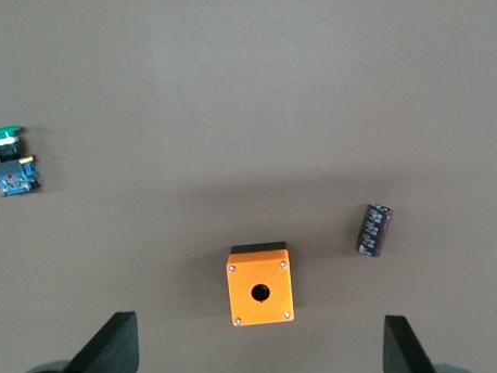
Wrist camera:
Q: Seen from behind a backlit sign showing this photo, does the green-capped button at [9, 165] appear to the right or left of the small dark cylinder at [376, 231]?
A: right
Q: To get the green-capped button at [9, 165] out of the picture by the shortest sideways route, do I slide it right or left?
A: left
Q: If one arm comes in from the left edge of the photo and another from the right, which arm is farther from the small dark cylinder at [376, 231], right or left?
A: left
